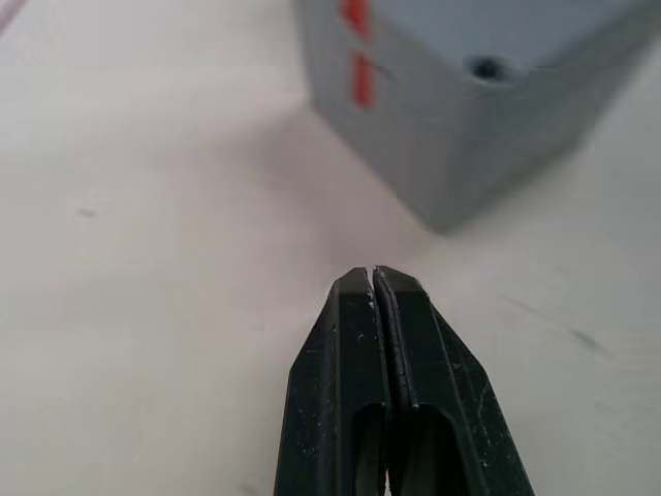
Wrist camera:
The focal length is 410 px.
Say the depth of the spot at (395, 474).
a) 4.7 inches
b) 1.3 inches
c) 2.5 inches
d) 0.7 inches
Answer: c) 2.5 inches
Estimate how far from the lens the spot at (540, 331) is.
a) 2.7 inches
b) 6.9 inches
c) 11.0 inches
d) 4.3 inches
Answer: d) 4.3 inches
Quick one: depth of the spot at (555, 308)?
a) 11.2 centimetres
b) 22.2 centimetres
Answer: a) 11.2 centimetres
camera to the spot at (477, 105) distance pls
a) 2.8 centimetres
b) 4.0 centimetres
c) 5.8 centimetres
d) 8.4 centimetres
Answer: d) 8.4 centimetres
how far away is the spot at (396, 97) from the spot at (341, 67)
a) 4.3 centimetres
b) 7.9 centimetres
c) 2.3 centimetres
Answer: c) 2.3 centimetres
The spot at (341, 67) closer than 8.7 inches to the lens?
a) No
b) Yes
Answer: b) Yes
